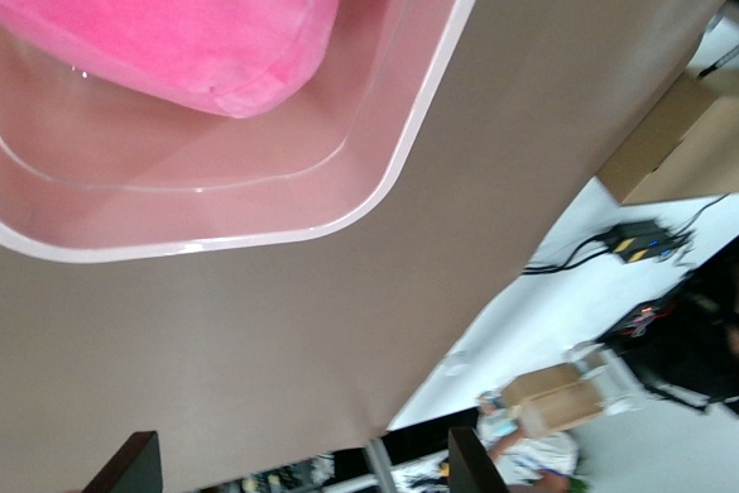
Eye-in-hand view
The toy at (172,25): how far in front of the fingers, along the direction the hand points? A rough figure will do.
5 in in the pointing direction.
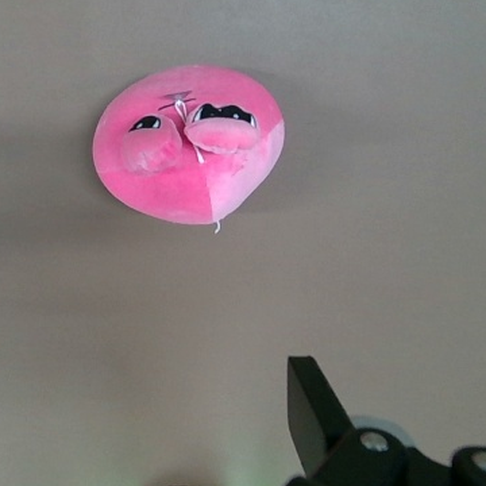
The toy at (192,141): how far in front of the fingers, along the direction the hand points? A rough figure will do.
10 in in the pointing direction.
